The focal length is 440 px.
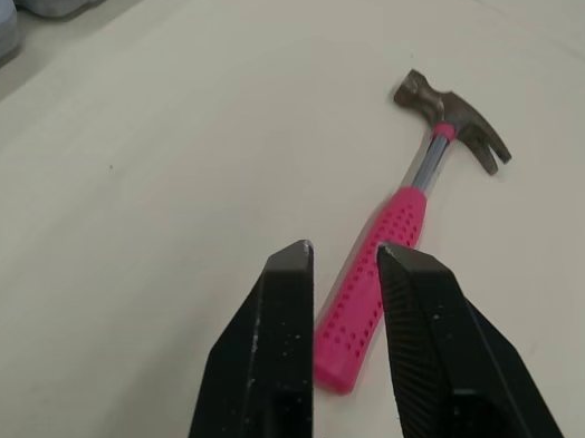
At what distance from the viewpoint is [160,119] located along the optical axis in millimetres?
204

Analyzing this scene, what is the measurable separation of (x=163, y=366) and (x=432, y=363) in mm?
118

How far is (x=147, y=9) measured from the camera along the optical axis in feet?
0.765

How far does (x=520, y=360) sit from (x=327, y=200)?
146 mm

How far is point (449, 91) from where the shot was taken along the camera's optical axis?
241mm

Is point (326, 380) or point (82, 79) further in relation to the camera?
point (82, 79)

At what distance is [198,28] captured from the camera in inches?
9.28

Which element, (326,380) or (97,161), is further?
(97,161)

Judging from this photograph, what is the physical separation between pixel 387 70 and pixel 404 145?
56 mm

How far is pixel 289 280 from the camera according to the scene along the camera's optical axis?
0.077 metres

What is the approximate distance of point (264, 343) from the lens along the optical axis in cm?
6.5

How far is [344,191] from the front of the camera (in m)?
0.209

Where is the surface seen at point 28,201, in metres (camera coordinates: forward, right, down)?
(0.173, -0.102, -0.007)

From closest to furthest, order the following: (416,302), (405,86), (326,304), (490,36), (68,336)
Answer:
(416,302) < (68,336) < (326,304) < (405,86) < (490,36)

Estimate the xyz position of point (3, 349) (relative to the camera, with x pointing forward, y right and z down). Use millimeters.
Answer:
(149, -96, 44)

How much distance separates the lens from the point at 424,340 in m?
0.066

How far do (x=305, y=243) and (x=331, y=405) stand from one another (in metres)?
0.090
